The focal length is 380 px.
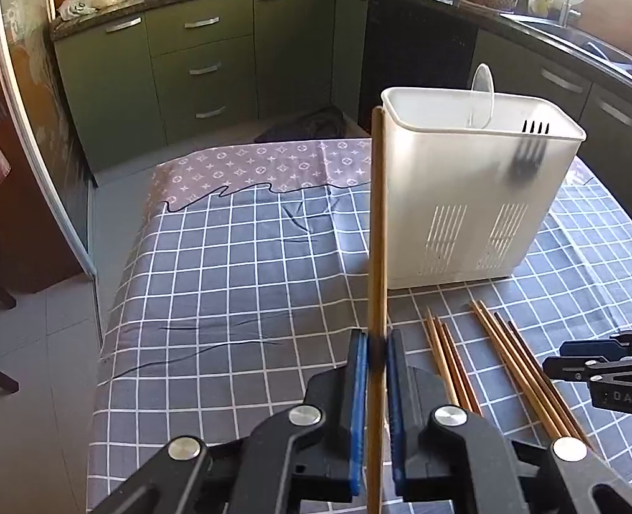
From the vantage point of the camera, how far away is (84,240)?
1.27 m

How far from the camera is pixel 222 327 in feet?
0.99

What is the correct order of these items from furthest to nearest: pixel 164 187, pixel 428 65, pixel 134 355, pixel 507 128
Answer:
1. pixel 428 65
2. pixel 164 187
3. pixel 134 355
4. pixel 507 128

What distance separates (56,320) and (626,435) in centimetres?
150.6

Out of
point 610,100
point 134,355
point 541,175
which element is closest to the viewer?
point 541,175

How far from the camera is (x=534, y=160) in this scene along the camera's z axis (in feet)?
0.72

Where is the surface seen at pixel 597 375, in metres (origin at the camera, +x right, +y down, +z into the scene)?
(0.168, 0.075, 0.179)

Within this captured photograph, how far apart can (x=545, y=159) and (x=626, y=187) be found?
729 millimetres

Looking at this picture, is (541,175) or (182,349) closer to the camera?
(541,175)

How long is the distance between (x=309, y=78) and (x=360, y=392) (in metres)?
1.92

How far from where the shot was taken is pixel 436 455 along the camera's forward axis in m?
0.07

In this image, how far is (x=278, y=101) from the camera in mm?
1803

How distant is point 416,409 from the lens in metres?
0.08

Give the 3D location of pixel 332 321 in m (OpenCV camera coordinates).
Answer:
(0.013, 0.052, 0.304)

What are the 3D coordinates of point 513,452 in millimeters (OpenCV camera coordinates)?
(39, 41, 64)

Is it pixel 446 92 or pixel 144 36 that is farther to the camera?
pixel 144 36

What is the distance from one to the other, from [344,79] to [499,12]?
916 millimetres

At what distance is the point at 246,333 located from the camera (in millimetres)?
298

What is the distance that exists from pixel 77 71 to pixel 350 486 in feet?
5.64

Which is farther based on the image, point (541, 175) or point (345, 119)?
point (345, 119)

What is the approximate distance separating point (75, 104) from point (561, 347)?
1778mm

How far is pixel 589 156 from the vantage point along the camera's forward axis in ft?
2.44

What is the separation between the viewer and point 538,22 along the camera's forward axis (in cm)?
91.6
